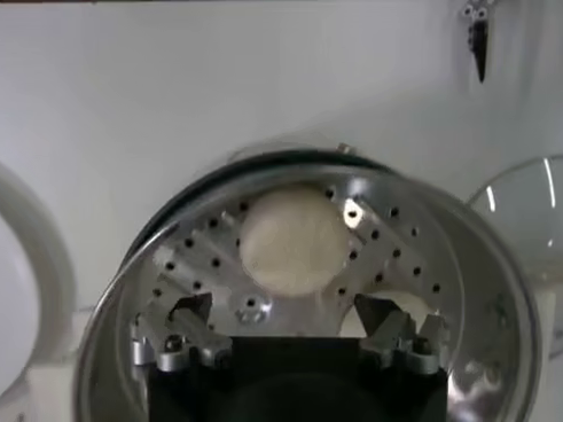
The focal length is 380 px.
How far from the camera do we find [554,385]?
1.904 feet

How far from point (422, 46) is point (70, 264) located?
1.399ft

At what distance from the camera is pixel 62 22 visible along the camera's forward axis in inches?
13.01

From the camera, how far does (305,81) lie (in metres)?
0.38

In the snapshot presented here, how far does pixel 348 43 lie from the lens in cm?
37.7

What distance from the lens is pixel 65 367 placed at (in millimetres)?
409

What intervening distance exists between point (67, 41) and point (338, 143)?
27.6 cm

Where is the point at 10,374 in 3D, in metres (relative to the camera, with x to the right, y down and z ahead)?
(-0.302, 0.182, 0.401)

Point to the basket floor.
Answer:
(400,248)

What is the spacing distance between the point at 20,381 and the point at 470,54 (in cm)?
60.8

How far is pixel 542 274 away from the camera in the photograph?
1.657 feet

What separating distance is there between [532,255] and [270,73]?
1.319 ft

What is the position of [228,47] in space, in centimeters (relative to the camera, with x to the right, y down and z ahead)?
(-5.1, -15.6, 36.0)

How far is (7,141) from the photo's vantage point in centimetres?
34.5

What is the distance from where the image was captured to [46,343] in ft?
1.32
